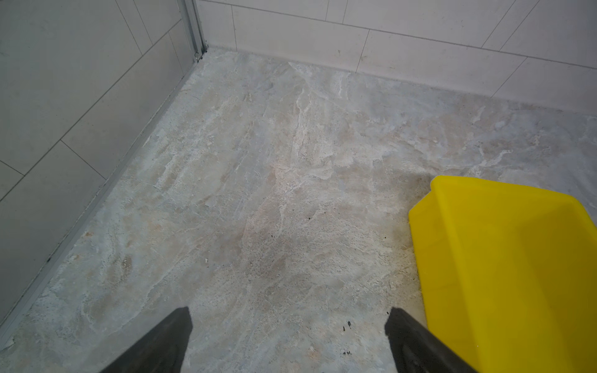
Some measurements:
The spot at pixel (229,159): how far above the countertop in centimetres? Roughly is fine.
0 cm

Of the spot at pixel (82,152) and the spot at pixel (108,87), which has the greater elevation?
the spot at pixel (108,87)

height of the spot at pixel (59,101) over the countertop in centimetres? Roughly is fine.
8 cm

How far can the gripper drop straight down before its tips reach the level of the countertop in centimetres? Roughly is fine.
16 cm

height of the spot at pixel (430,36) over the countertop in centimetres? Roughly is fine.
7 cm

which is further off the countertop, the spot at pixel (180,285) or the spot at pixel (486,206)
the spot at pixel (486,206)

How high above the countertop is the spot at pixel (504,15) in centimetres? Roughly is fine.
11 cm

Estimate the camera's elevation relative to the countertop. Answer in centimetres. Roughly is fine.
27 cm

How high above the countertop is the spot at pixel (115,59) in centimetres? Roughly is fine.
7 cm

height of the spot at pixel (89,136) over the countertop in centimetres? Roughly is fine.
3 cm

